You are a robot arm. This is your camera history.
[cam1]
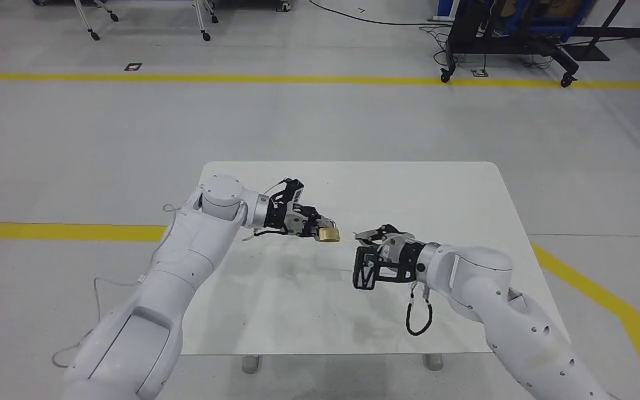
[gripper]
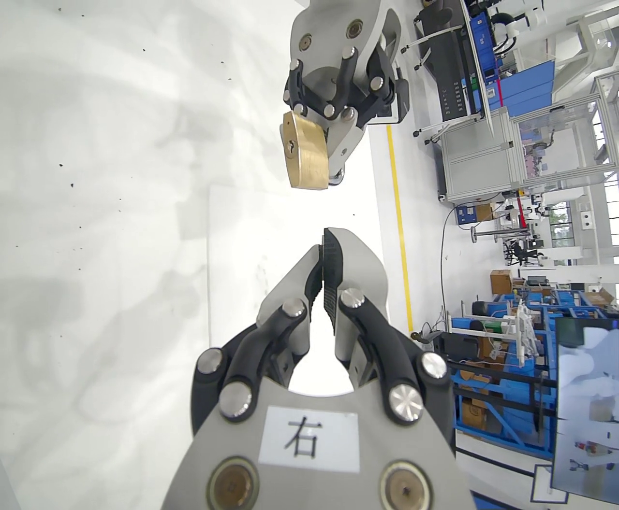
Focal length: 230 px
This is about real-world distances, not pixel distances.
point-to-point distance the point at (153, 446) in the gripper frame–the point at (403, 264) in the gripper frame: 227 centimetres
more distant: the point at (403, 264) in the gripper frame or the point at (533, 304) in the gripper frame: the point at (533, 304) in the gripper frame
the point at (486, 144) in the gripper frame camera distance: 263 centimetres
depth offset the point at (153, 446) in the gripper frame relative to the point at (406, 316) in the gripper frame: -196 centimetres
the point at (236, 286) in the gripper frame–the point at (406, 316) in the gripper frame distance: 223 centimetres
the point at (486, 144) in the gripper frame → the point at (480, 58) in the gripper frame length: 92 centimetres
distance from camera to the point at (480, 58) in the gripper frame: 223 centimetres
